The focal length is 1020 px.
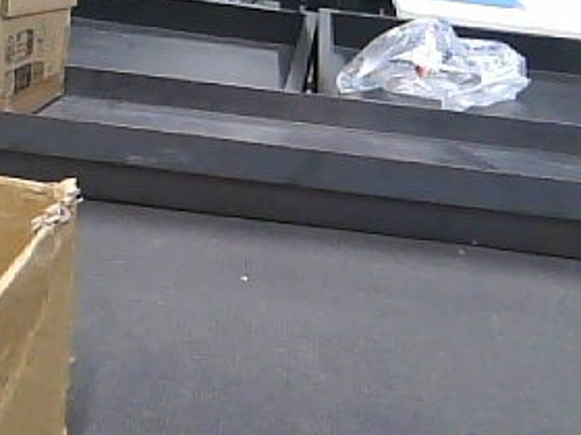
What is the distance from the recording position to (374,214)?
92.6 cm

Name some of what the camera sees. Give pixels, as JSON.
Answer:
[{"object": "crumpled clear plastic bag", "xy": [440, 61]}]

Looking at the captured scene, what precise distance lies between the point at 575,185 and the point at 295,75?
715 mm

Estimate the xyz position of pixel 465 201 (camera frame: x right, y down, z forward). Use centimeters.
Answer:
(15.4, -1.4, 91.2)

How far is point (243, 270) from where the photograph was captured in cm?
84.5

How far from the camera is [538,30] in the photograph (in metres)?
1.945

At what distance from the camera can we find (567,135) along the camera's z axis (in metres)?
1.175

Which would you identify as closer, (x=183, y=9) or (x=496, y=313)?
(x=496, y=313)

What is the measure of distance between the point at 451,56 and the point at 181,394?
107.5cm

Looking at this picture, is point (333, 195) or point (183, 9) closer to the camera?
point (333, 195)

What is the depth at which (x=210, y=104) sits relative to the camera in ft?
3.842

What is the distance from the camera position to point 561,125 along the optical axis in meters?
1.172

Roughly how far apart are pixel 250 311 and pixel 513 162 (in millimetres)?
469

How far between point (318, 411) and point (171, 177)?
0.311 m

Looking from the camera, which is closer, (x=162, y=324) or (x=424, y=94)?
(x=162, y=324)

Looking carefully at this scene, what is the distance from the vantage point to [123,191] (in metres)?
0.926

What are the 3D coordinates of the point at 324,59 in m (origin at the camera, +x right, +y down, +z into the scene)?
(0.055, -0.253, 1.621)

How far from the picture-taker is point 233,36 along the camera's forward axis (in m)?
1.801
